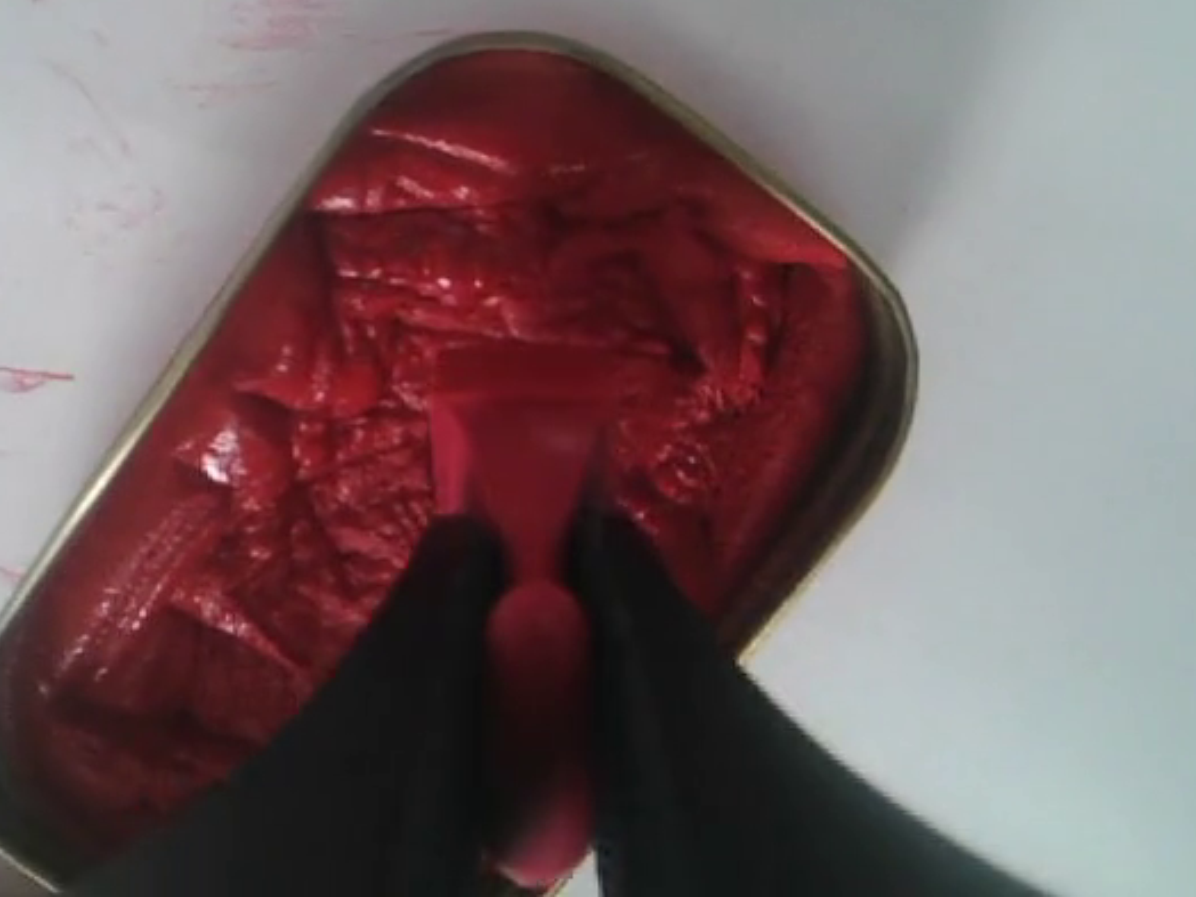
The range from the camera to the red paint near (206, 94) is 15.4 centimetres.
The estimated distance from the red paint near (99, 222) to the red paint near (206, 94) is 2.3 centimetres.
